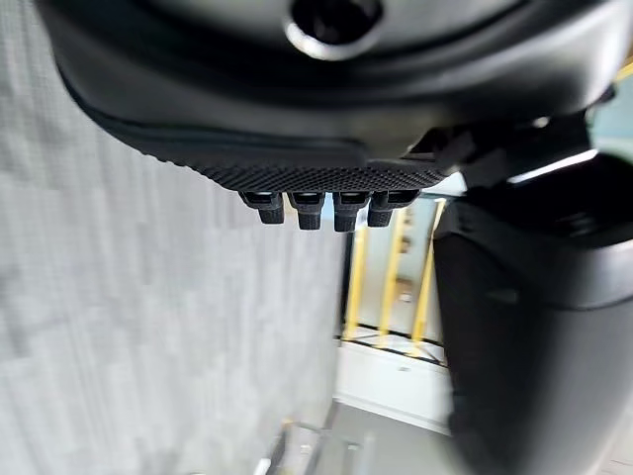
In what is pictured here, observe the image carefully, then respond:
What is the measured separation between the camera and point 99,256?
768mm

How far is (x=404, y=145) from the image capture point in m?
0.062

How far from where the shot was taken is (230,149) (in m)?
0.062

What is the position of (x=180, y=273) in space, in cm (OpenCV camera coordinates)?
(-48.0, 7.5, 96.0)

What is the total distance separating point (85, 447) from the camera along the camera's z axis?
0.804 metres

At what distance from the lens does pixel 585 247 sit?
69mm

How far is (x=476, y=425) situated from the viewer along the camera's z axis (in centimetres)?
11.6

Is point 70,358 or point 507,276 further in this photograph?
point 70,358

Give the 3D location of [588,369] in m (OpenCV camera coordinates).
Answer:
(0.073, 0.034, 0.085)

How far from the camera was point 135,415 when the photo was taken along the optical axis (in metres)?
0.910

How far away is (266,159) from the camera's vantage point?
0.213ft

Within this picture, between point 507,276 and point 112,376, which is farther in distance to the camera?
point 112,376

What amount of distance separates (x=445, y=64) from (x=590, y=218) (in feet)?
0.170

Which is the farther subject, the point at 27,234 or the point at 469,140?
the point at 27,234

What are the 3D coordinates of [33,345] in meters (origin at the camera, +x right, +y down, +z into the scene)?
(-0.673, 0.216, 0.672)

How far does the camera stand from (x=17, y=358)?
64.4 centimetres

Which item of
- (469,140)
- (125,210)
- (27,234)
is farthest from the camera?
(125,210)

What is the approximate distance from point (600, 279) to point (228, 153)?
0.091m

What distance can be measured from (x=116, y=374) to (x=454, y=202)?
1.056 m

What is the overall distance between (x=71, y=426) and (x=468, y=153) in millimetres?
1104

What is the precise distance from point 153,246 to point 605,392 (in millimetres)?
990

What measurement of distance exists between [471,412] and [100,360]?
99.5 cm

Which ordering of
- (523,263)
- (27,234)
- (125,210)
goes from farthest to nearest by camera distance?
(125,210), (27,234), (523,263)
